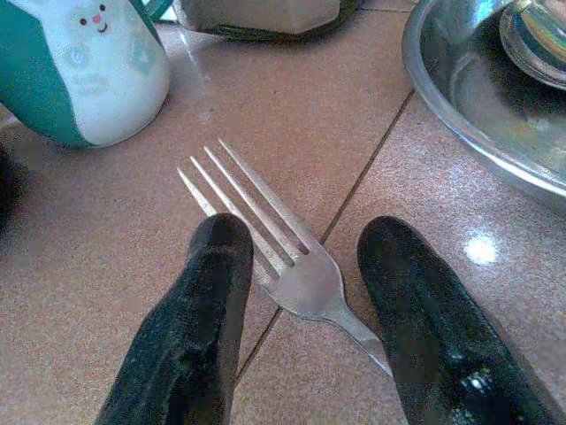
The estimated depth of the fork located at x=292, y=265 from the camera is 4.5 in.
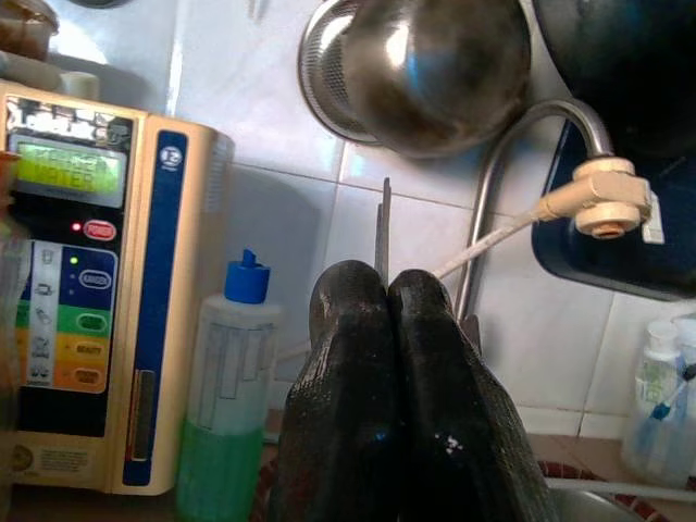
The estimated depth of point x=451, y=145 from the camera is 16.6 in.
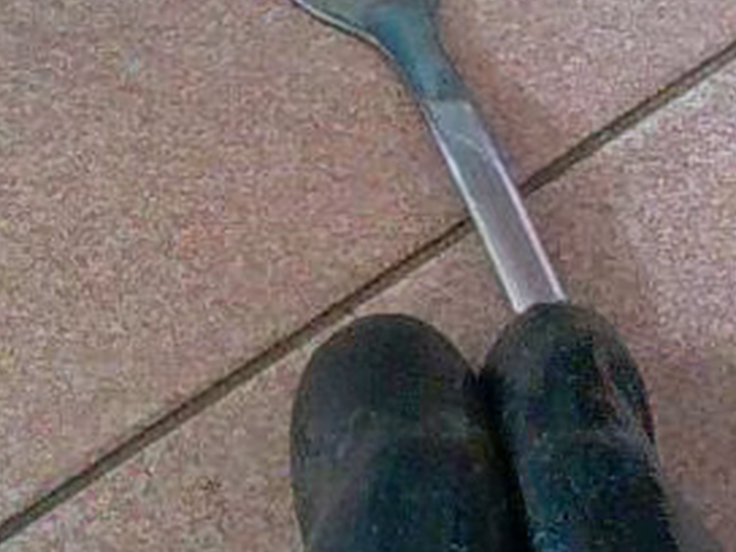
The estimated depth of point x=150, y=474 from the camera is 4.2 in.
